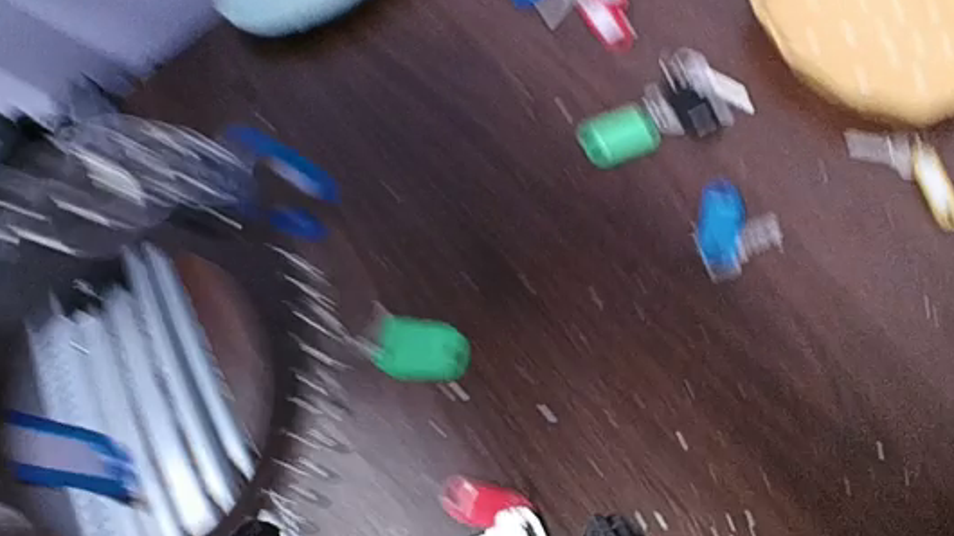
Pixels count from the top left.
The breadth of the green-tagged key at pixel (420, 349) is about 3 cm.
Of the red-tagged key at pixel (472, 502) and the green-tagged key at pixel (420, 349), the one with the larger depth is the green-tagged key.
